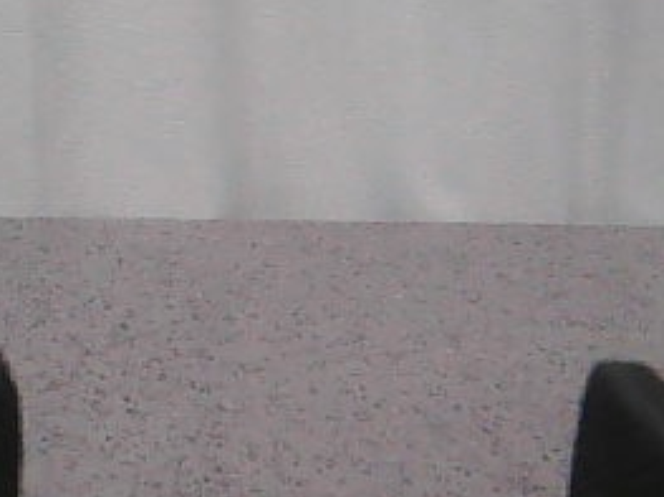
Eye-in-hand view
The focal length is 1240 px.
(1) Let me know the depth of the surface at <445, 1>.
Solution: ~24.0 in
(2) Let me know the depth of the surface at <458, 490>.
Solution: ~17.7 in
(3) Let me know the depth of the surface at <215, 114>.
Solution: ~24.7 in
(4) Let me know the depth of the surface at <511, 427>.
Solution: ~19.2 in
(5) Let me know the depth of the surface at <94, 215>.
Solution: ~25.0 in
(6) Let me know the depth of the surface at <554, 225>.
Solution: ~26.0 in
